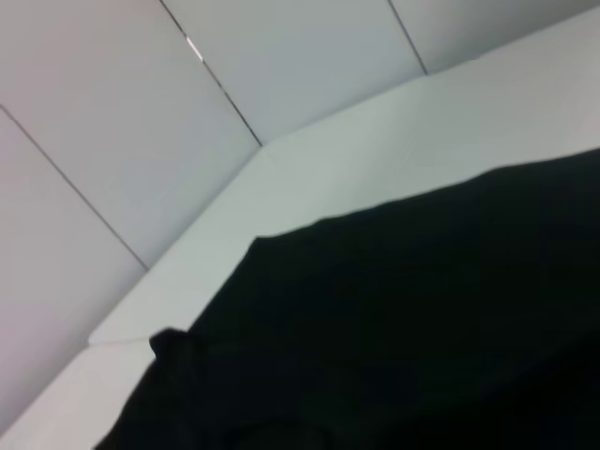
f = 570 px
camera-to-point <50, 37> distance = 94.1 cm
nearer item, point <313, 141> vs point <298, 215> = point <298, 215>
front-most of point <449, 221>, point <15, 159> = point <449, 221>
